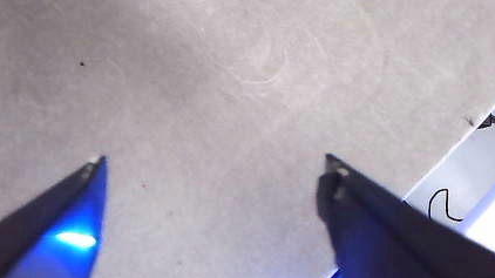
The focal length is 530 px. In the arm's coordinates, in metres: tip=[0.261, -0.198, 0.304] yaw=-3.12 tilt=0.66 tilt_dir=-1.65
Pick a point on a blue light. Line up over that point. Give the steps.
Blue light: pixel (81, 241)
Spot straight below the gripper: (186, 213)
Offset right in the picture ≈ -0.026 m
Offset up in the picture ≈ -0.015 m
Picture right, in the arm's axes = (cos(yaw), sin(yaw)) = (cos(-3.12), sin(-3.12)) = (-1.000, -0.022)
Picture up, in the arm's axes = (-sin(yaw), cos(yaw)) = (0.022, -1.000)
Move = offset right · picture right + offset up · picture up = -0.026 · (-1.000, -0.022) + (-0.015) · (0.022, -1.000) = (0.026, 0.016) m
New position = tip + move = (0.261, -0.198) + (0.026, 0.016) = (0.287, -0.182) m
Length of the move = √(0.026² + 0.016²) = 0.031 m
Lined up to begin with (within 0.02 m)? 0.031 ≥ 0.02, so no
